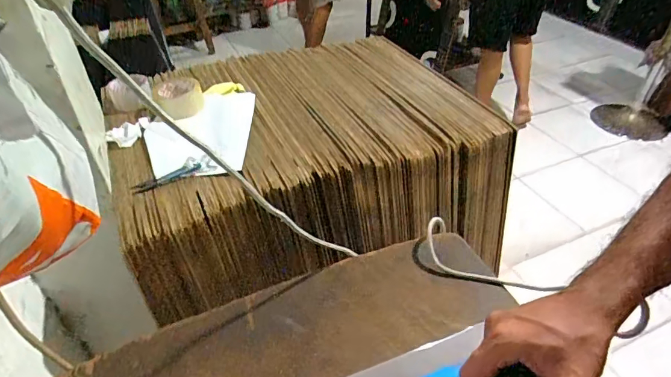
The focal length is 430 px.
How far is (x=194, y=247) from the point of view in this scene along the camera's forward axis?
0.710 meters

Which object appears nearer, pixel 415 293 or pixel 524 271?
pixel 415 293

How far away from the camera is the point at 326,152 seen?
828 millimetres

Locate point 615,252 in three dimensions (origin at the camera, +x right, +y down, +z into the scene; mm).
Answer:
(237, 54, 367)

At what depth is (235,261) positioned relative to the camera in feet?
2.497

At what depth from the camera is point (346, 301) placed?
60.6 centimetres

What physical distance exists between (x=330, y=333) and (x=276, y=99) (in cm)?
61.4

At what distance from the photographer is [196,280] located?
29.03 inches

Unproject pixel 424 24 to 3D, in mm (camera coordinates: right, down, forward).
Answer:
(538, -994, 2623)

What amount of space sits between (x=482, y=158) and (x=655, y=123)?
6.450 feet

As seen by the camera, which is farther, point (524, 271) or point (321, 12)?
point (321, 12)

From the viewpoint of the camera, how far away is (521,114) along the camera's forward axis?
225.0 cm

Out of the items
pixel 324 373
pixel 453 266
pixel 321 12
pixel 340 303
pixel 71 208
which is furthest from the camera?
pixel 321 12

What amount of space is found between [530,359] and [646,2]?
2444 mm

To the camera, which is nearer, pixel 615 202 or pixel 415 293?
pixel 415 293

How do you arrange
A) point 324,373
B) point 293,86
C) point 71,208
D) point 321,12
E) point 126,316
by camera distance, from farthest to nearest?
point 321,12 → point 293,86 → point 126,316 → point 324,373 → point 71,208

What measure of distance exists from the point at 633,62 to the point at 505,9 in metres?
0.751

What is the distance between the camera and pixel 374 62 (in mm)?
1150

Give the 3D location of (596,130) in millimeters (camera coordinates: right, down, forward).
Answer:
(1421, -316, 2359)

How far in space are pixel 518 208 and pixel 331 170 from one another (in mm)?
1383

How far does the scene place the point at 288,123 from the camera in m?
0.929

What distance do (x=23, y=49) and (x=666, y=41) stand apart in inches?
107.05

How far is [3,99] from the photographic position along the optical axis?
0.746 ft
